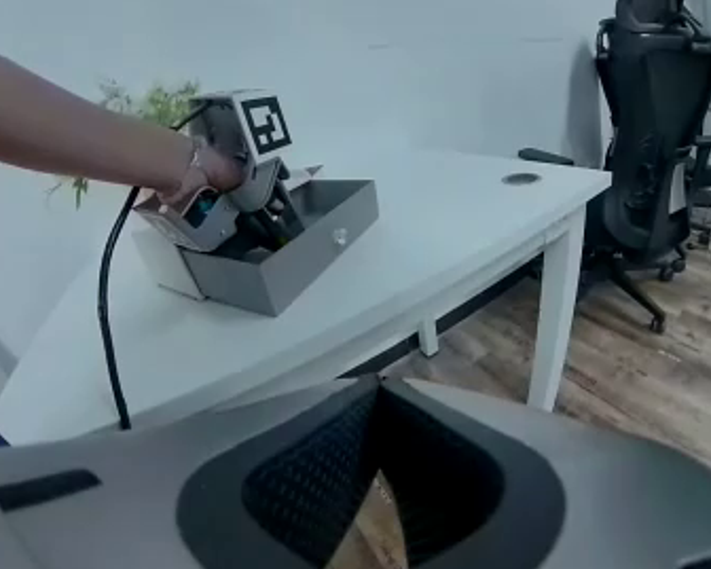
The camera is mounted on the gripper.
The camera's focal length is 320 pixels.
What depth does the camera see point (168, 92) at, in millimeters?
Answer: About 466 mm.
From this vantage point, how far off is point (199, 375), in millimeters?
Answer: About 258 mm.
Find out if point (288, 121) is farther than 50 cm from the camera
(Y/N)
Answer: Y.
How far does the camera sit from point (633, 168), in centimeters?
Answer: About 72.4 cm.
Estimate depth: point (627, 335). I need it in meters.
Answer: About 0.992 m.
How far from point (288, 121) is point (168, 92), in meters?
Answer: About 0.325 m.
